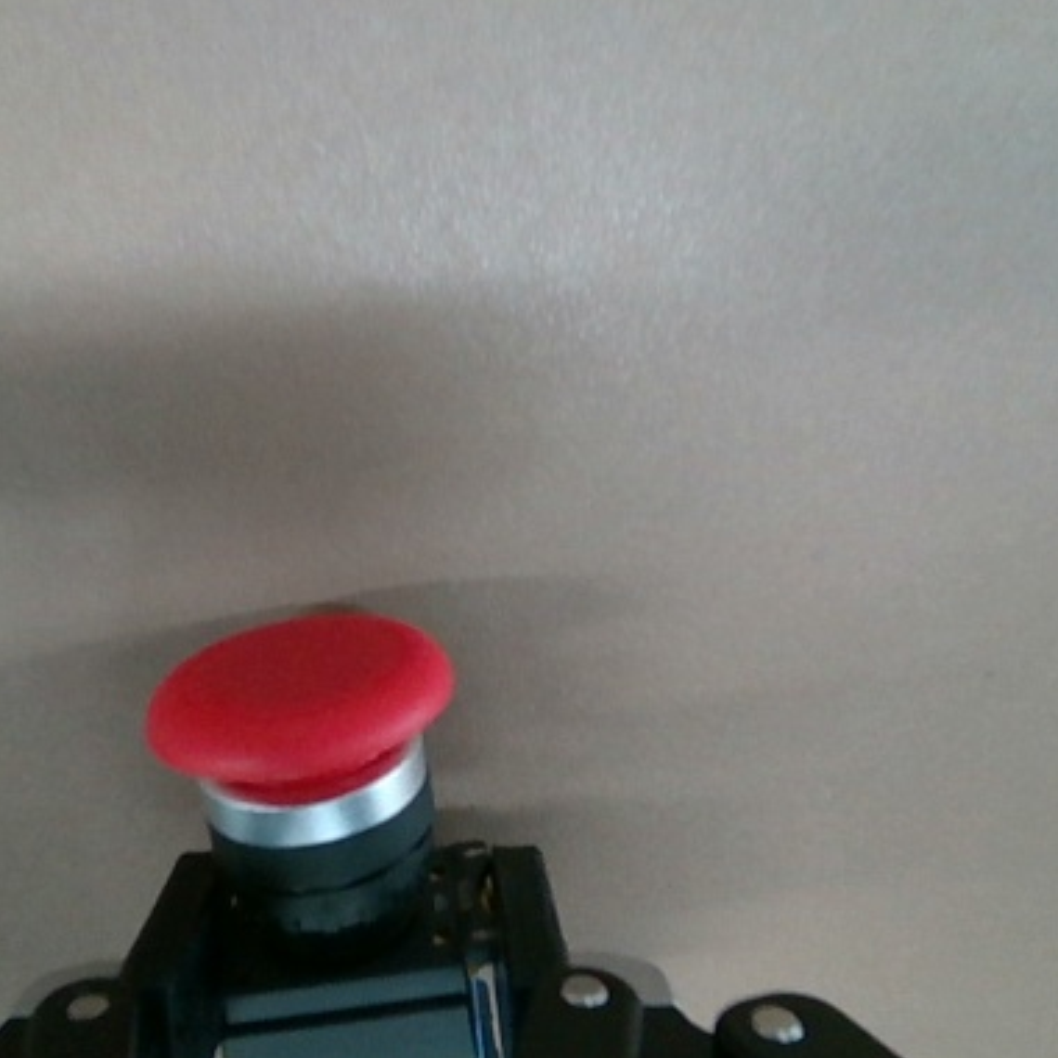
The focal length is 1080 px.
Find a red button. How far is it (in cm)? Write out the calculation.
Position in the image: (296, 711)
Edges: (154, 748), (451, 674)
Size in the image = sqrt((451 - 154)**2 + (748 - 674)**2) = 306 px
Physical size ~ 4.1 cm
Distance = focal length * physical size / size in the image = 1080 * 4.1 / 306 = 14.5 cm
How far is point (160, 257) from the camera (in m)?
0.15
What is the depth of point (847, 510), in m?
0.17
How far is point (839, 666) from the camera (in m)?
0.17
